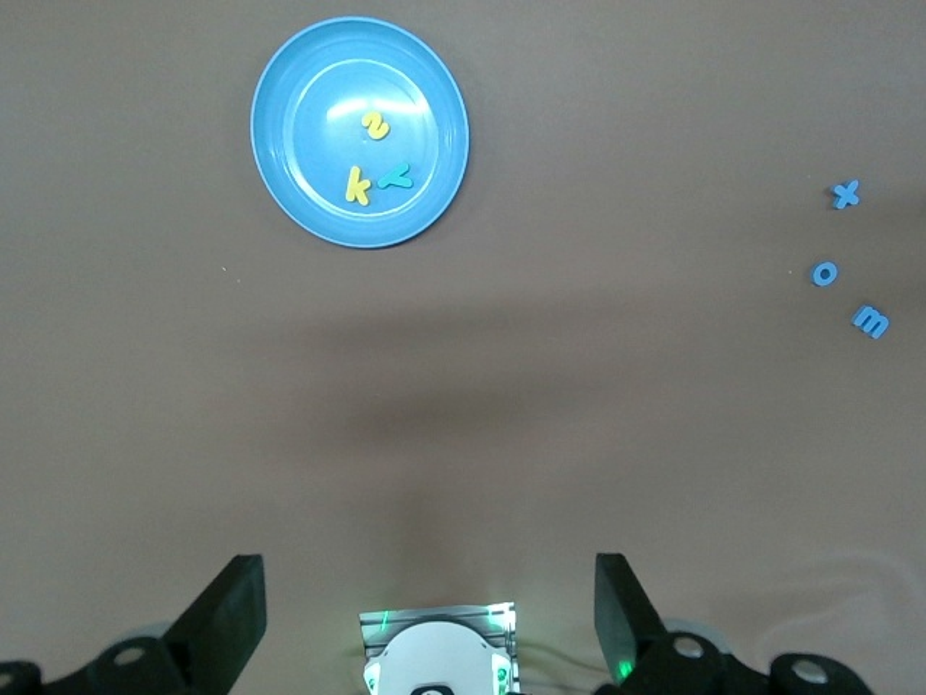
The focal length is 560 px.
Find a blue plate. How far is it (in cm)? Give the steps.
Position in the image: (313, 144)
Endpoints: (251, 133), (469, 133)
Span in pixels = 469 - 251 = 218 px
Actual span ~ 19.8 cm
Depth = focal length * actual span / span in pixels = 560 * 19.8 / 218 = 50.9 cm
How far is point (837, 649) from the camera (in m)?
0.741
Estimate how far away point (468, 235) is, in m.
0.561
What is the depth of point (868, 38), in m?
0.524
